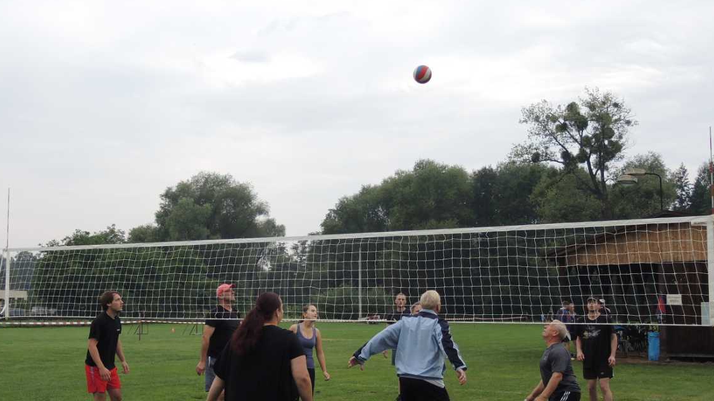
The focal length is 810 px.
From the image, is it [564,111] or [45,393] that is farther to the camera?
[564,111]

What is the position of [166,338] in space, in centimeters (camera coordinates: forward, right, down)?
(3648, -869, 632)

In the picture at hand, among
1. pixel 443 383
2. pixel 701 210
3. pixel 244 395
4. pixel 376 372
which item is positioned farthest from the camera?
pixel 701 210

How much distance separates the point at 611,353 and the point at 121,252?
11.9 meters

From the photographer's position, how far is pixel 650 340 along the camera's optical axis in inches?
988

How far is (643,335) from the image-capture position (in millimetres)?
27112

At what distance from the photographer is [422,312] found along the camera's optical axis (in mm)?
8109

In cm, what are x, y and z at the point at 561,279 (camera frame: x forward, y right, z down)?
(2604, 648, 253)

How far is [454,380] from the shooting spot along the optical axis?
59.2ft

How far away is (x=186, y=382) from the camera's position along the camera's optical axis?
55.0ft

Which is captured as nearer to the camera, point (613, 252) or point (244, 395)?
point (244, 395)

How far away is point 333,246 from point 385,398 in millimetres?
10378

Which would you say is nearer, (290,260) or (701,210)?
(290,260)

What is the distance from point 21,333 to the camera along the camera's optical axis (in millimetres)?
40921

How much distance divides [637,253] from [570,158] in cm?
3946

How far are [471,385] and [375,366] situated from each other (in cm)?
561

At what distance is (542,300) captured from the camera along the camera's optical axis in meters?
18.9

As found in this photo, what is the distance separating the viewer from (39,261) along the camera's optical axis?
15.9 metres

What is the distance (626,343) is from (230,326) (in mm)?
20249

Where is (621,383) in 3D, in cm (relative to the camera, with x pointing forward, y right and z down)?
(1780, 576, 400)

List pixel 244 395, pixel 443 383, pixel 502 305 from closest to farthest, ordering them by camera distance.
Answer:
pixel 244 395, pixel 443 383, pixel 502 305

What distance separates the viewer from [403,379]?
26.6 ft

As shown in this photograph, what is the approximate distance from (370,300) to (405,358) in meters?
9.24
